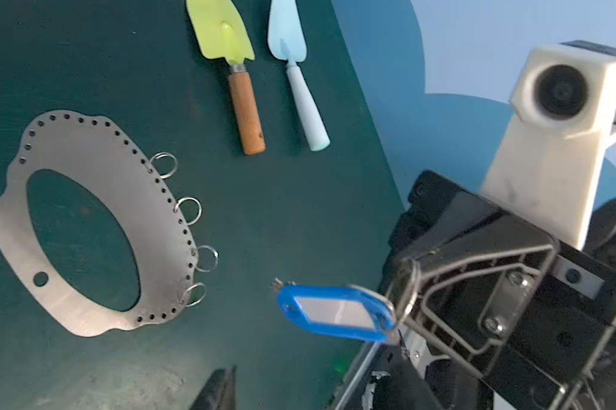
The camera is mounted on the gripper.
Q: With only rightward moves allowed in the camera's view, which of the keys near (337, 311) or the yellow-green shovel should be moved to close the gap between them?
A: the yellow-green shovel
Q: In the image, which direction should the keys near (337, 311) be nudged to increase its distance from the yellow-green shovel, right or left?
A: right
